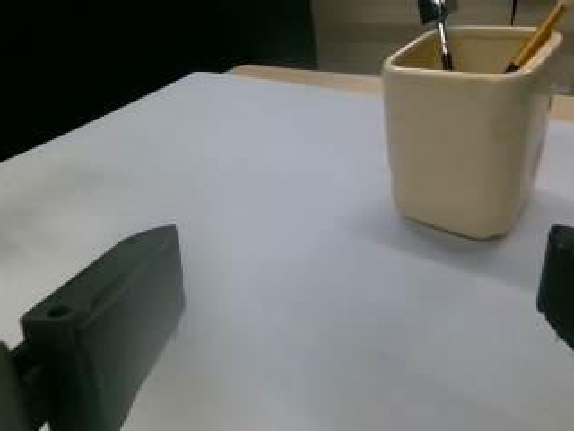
In the actual world, the cup at pixel (469,126) is how far from the pencil at pixel (540,33), in m? Leave out the unit.
=> 0.074
Let's figure out how wide the cup is. Measure in m. Leave out the unit.
=> 0.091
What would the cup measure tip to tip, in m? Leave out the unit.
=> 0.129
